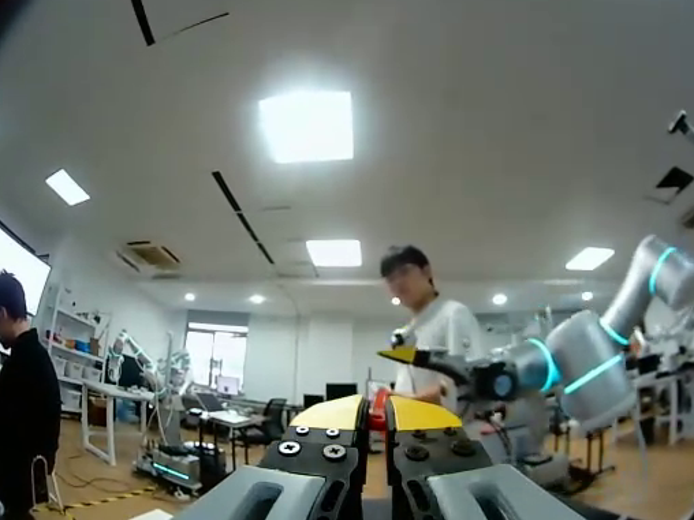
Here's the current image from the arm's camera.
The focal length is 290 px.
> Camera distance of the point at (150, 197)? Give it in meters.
2.39 metres.
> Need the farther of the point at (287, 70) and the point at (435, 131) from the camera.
The point at (435, 131).
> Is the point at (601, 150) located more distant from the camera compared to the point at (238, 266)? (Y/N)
N.
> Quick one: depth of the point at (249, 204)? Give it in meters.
2.60 metres.
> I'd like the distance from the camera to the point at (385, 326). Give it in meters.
5.18 metres.
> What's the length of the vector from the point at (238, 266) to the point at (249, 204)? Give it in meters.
1.50 metres.
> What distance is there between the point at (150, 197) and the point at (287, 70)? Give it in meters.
1.94 metres.
